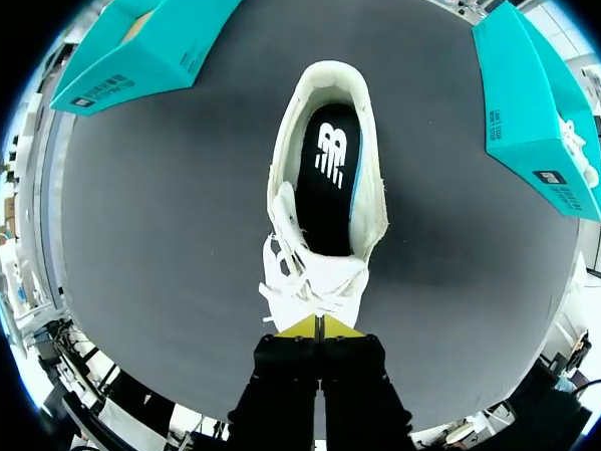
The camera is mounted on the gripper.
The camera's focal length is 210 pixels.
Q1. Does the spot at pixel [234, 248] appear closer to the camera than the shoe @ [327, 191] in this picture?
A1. No

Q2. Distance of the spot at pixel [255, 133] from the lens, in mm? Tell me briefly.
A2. The depth of the spot at pixel [255, 133] is 227 millimetres.

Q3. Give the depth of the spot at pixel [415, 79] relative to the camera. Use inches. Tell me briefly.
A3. The z-distance from the camera to the spot at pixel [415, 79] is 7.9 inches.

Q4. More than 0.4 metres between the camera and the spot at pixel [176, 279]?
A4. No

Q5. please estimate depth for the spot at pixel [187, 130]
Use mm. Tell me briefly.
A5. Relative to the camera, the spot at pixel [187, 130] sits at a depth of 232 millimetres.

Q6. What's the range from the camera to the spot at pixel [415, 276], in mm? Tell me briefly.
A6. In camera coordinates, the spot at pixel [415, 276] has a depth of 235 millimetres.

